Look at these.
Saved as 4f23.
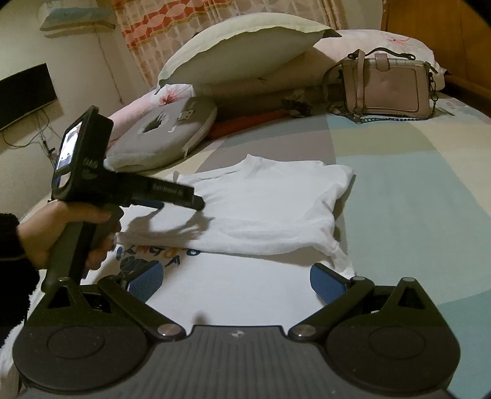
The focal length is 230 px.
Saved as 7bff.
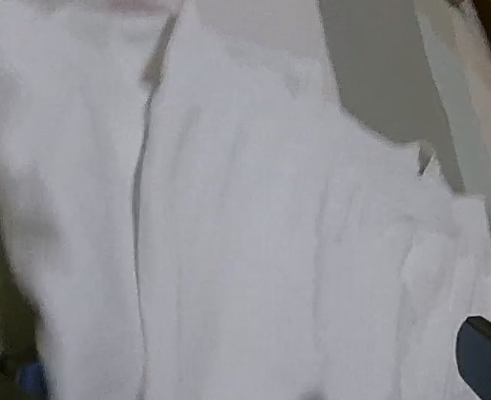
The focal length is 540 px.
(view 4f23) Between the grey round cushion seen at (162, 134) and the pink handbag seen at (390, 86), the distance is 20.6 inches.
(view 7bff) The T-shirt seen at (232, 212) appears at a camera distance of 7.1 inches.
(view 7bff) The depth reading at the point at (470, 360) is 4.9 inches.
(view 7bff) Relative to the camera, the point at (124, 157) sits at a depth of 6.1 inches.
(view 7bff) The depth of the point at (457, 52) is 27.6 inches.
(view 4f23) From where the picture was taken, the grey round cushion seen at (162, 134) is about 19.5 inches away.
